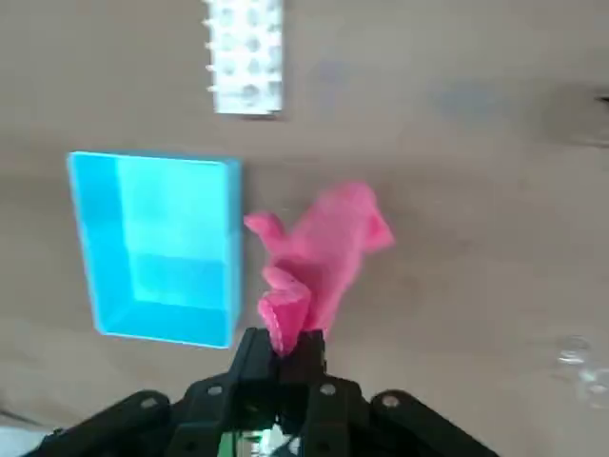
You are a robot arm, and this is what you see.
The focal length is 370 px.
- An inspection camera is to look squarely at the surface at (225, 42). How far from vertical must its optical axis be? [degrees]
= 1
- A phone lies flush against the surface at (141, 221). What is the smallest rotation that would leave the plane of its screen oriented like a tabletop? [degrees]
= 0
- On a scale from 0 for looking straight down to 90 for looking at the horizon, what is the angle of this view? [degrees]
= 21
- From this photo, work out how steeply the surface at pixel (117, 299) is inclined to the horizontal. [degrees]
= 85
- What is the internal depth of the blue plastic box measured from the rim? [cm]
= 9.6
